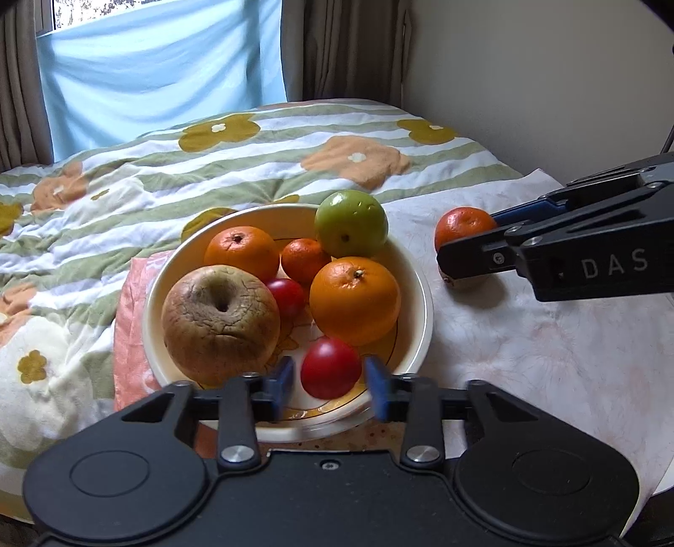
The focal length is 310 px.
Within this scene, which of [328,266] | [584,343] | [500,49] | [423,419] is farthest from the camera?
[500,49]

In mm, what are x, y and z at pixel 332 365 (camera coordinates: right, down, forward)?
(1, 34, 143)

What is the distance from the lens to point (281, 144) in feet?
2.687

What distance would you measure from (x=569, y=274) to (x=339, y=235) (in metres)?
0.157

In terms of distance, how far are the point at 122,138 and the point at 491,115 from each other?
1.526 meters

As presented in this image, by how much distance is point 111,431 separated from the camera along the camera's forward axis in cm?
5.7

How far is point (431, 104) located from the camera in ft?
3.757

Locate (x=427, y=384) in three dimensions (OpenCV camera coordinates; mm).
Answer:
(33, 31, 98)

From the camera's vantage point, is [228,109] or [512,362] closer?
[512,362]

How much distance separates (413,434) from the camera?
6.8cm

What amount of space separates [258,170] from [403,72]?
1012 mm

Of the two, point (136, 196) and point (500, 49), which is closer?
point (136, 196)

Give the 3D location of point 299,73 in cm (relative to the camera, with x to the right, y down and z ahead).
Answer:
(-13.6, -97.6, 114.5)

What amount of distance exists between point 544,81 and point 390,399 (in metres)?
1.108

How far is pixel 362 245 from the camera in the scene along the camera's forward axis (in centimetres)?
21.2

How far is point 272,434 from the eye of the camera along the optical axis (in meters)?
0.143

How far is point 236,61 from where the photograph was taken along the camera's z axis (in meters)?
1.073

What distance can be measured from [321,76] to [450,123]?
609 mm

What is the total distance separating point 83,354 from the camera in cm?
38.0

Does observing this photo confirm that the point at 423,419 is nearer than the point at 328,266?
Yes

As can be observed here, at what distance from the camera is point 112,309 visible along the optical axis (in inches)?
17.32

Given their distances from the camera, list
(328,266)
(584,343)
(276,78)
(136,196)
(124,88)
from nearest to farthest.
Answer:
(328,266) < (584,343) < (136,196) < (124,88) < (276,78)

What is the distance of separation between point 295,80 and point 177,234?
1032mm
